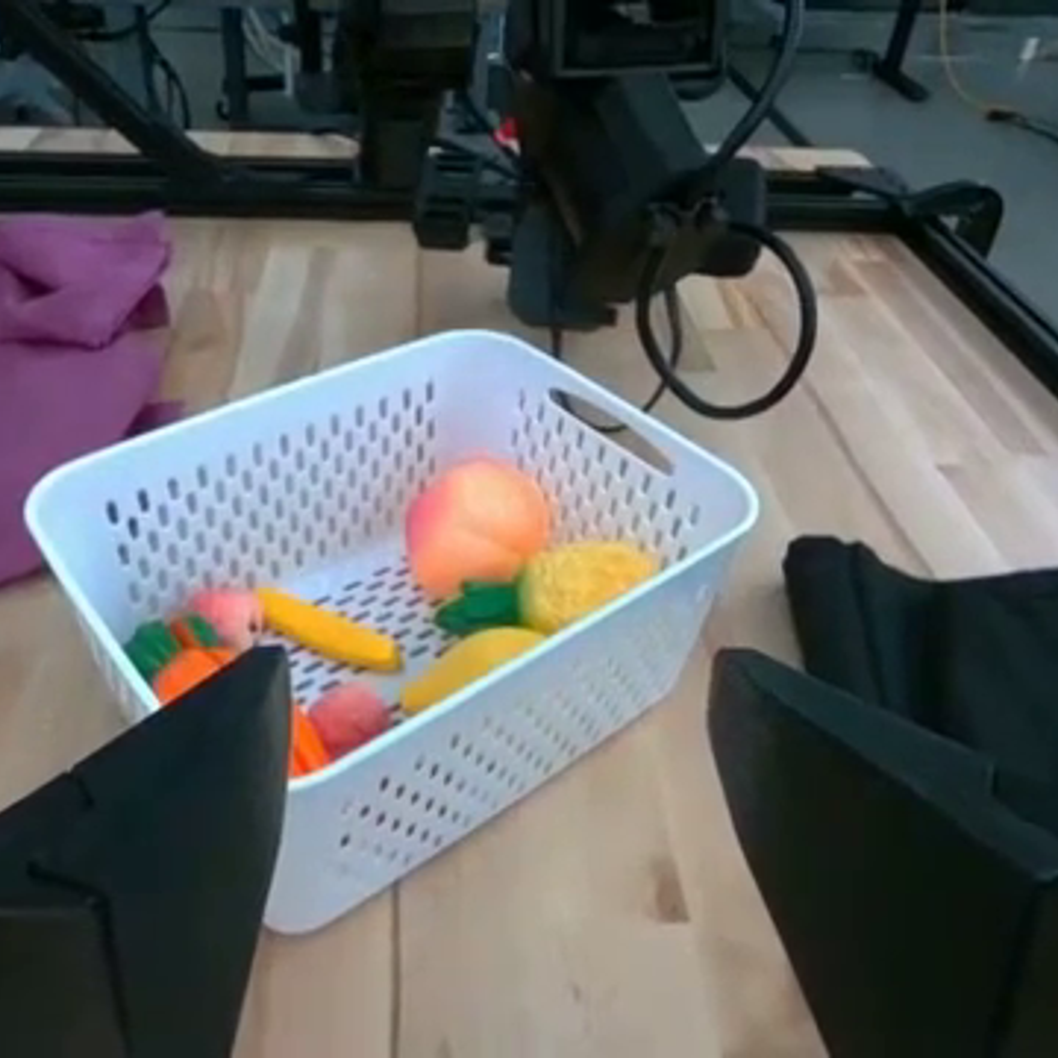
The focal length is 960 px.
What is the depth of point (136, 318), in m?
0.532
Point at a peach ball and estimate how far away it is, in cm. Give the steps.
Pixel: (477, 530)
Edge pixels: (407, 541), (548, 501)
Size in pixels = √((548 - 407)² + (541 - 501)²) = 147 px
Actual size ≈ 5.5 cm
Distance = focal length × actual size / size in pixels = 960 × 5.5 / 147 = 35.9 cm
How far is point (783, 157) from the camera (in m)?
0.784
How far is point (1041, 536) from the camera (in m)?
0.426
